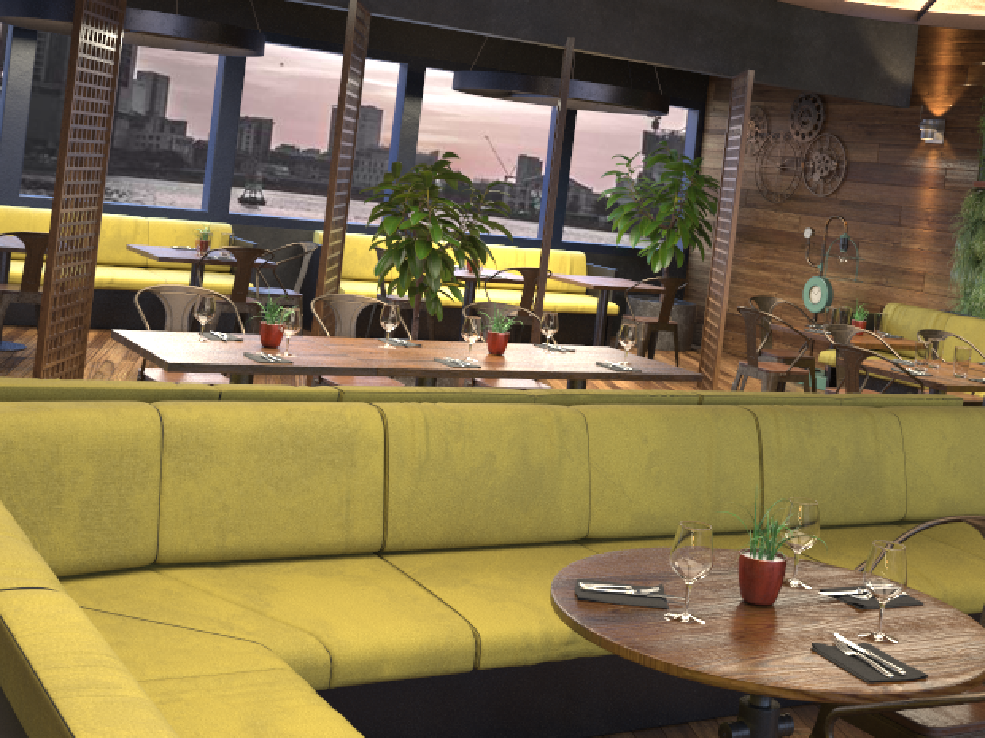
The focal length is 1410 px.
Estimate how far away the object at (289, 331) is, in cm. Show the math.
Edge pixels: (293, 306), (289, 356)
Real size ≈ 22.2 cm
Size in the image = √((293 - 289)² + (356 - 306)²) = 50 px
Depth = focal length × real size / size in the image = 1410 × 22.2 / 50 = 626.0 cm
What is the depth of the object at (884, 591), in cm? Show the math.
Edge pixels: (886, 540), (878, 643)
Real size ≈ 22.6 cm
Size in the image = √((886 - 878)² + (643 - 540)²) = 103 px
Depth = focal length × real size / size in the image = 1410 × 22.6 / 103 = 309.4 cm
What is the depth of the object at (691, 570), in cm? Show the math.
Edge pixels: (696, 523), (682, 622)
Real size ≈ 21.8 cm
Size in the image = √((696 - 682)² + (622 - 523)²) = 100 px
Depth = focal length × real size / size in the image = 1410 × 21.8 / 100 = 307.4 cm
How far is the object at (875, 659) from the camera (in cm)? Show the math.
Edge pixels: (811, 644), (925, 678)
Real size ≈ 24.6 cm
Size in the image = √((925 - 811)² + (678 - 644)²) = 119 px
Depth = focal length × real size / size in the image = 1410 × 24.6 / 119 = 291.5 cm
